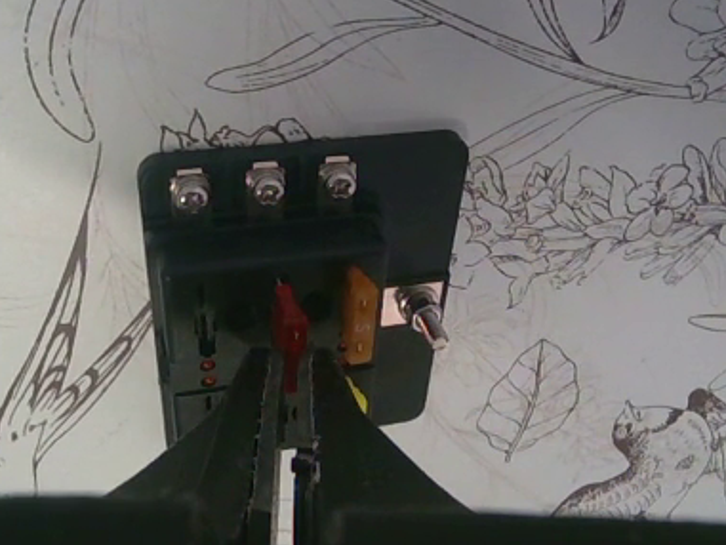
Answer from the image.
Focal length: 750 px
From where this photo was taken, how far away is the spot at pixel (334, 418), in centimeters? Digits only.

10.3

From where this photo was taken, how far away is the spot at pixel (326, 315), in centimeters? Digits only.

15.9

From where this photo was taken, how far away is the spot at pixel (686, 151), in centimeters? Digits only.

19.1

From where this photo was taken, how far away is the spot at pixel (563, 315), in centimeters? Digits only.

21.2

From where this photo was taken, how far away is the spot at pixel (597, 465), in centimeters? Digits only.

26.2

